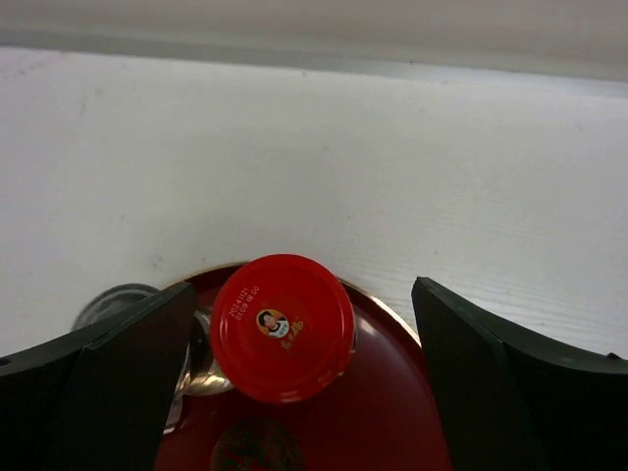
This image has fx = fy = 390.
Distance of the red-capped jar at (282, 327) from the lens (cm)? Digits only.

17.2

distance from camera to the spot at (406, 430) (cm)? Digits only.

27.6

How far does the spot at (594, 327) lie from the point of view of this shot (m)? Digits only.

0.284

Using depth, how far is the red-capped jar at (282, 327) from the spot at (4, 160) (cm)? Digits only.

38.6

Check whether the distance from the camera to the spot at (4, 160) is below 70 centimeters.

Yep

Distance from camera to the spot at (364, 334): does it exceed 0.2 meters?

Yep

